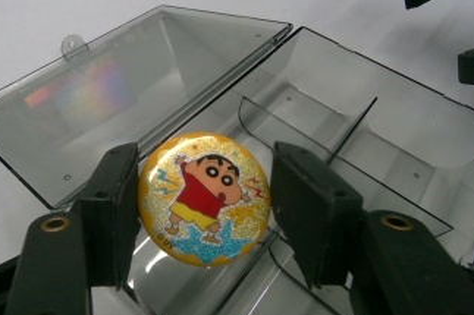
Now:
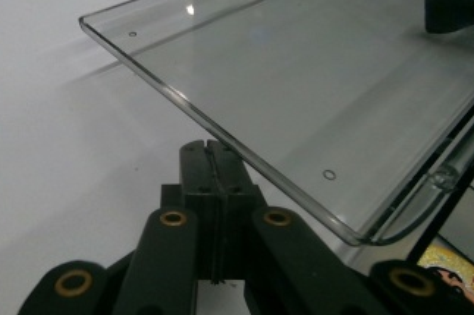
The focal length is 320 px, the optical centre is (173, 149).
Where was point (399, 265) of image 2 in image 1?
on the gripper
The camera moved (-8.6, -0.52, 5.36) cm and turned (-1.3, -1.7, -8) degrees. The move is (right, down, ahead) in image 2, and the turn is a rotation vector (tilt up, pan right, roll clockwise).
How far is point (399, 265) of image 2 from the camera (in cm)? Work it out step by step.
Same point in image 1: it moves with the camera, so can't triangulate
Estimated depth ≈ 5.8 cm
